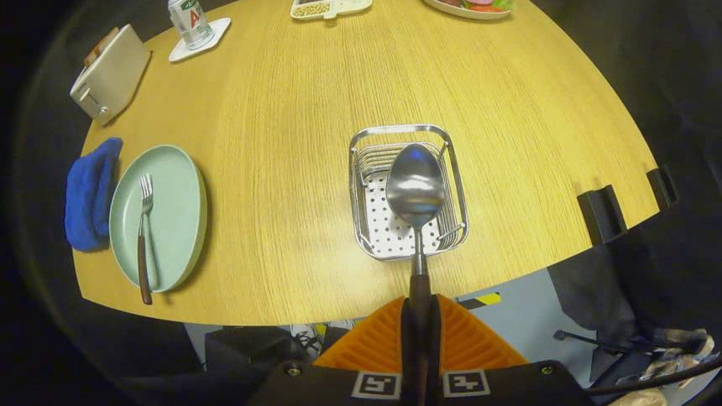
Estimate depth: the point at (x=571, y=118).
about 27.4 centimeters
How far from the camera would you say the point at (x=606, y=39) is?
about 27.3 centimeters
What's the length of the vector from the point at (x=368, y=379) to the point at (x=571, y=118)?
about 40.6 centimeters
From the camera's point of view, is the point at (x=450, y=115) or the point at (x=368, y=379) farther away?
the point at (x=450, y=115)
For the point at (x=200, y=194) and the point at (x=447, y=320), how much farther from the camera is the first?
about 15.2 centimeters
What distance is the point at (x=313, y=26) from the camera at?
about 38.2 centimeters
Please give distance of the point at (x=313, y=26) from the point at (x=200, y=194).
about 37.4 centimeters
